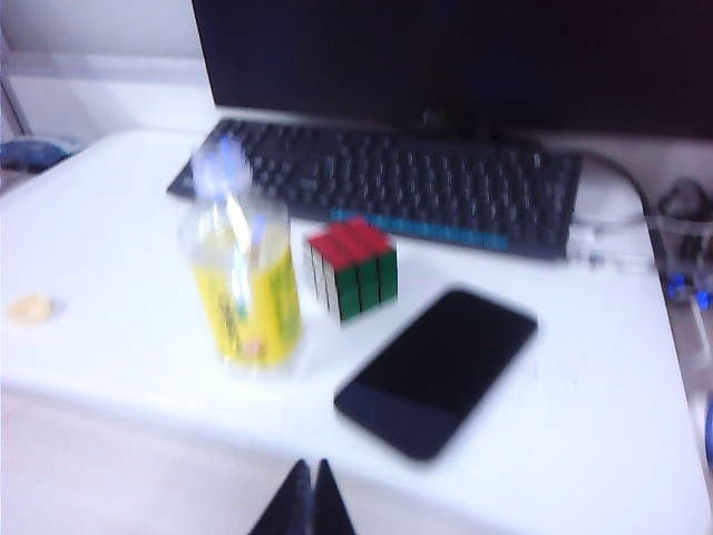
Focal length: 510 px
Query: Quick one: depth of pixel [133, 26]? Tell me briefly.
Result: In this image, the depth of pixel [133, 26] is roughly 0.714 metres.
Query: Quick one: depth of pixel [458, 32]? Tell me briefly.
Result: In this image, the depth of pixel [458, 32] is roughly 0.479 metres.
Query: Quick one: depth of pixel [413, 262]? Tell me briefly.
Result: In this image, the depth of pixel [413, 262] is roughly 0.475 metres.
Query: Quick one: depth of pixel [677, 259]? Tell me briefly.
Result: In this image, the depth of pixel [677, 259] is roughly 0.488 metres.
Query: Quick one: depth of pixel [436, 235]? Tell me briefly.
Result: In this image, the depth of pixel [436, 235] is roughly 0.487 metres.
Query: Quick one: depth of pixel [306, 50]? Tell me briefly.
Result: In this image, the depth of pixel [306, 50] is roughly 0.542 metres.
